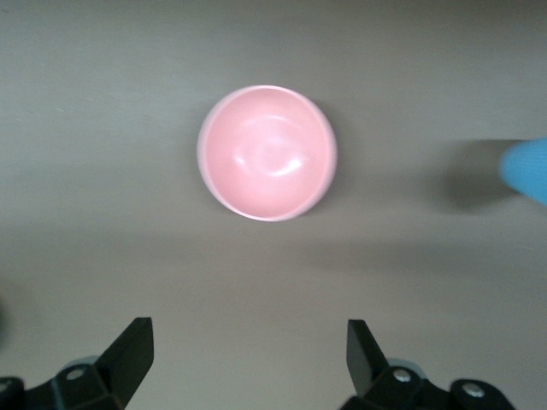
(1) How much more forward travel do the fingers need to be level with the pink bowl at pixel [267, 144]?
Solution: About 22.5 cm along the axis.
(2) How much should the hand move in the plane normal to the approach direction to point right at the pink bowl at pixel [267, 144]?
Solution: It's 0.3 cm to the right and 10.4 cm up.
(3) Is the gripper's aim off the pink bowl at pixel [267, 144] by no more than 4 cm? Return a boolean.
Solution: False
